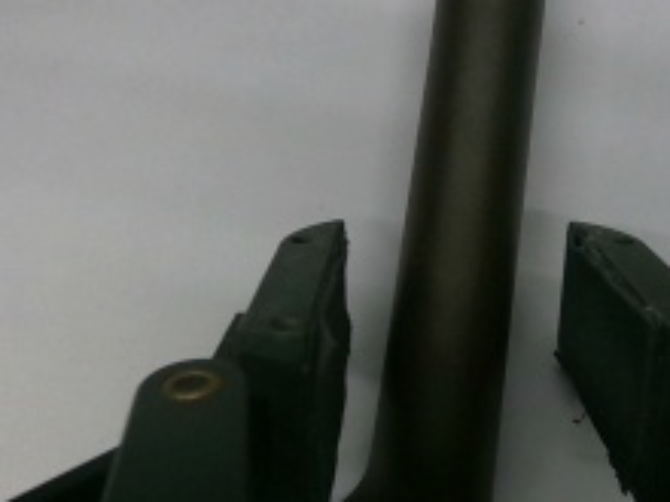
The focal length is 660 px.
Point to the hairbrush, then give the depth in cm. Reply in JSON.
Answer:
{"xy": [464, 269], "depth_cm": 9.8}

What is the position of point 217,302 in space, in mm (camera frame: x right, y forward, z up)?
(-20, 119, -9)

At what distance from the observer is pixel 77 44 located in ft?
0.448

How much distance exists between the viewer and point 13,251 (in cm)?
12.7

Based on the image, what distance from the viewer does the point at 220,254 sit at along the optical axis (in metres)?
0.121

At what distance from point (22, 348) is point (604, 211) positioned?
0.346ft

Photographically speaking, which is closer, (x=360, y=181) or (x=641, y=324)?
(x=641, y=324)

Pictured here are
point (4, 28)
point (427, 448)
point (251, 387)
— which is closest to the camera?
point (251, 387)

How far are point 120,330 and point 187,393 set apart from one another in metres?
0.060

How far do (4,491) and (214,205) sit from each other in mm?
59

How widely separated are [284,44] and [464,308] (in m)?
0.066

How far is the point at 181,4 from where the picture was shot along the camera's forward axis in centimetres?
13.6

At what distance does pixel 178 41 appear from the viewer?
13.4 centimetres

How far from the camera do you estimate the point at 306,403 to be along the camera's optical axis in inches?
2.61

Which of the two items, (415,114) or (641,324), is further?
(415,114)

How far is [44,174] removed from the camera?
0.426 ft

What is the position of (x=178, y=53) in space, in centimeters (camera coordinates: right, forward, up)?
(-3.0, 13.3, 3.9)

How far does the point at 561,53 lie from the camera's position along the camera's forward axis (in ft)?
0.403
